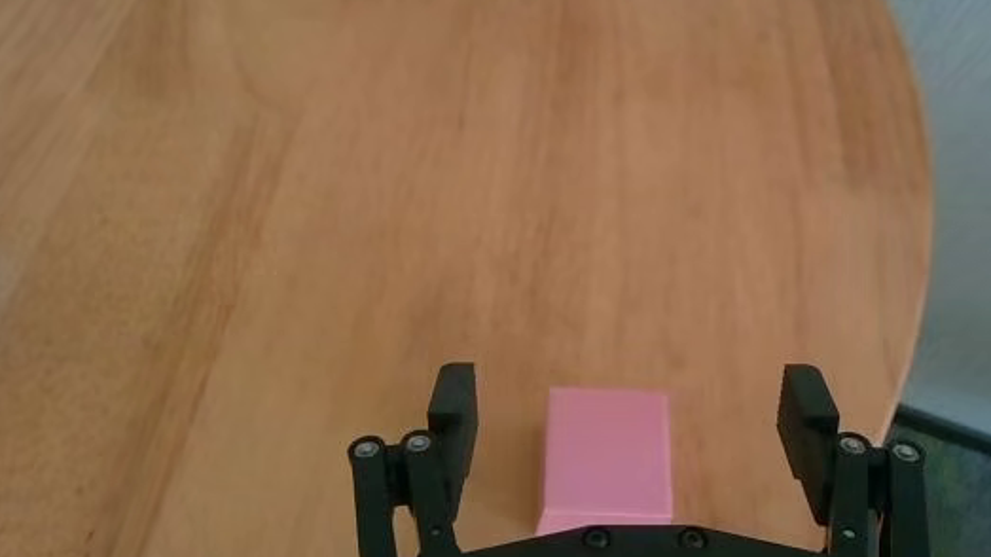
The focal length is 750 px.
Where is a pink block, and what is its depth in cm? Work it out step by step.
Pixel: (607, 434)
Endpoints: (546, 461), (669, 461)
Apparent size = 669 - 546 = 123 px
Physical size ≈ 3.0 cm
Distance from the camera = focal length × physical size / apparent size = 750 × 3.0 / 123 = 18.3 cm
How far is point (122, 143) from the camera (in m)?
0.248
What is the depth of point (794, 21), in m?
0.320
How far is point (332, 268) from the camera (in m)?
0.231
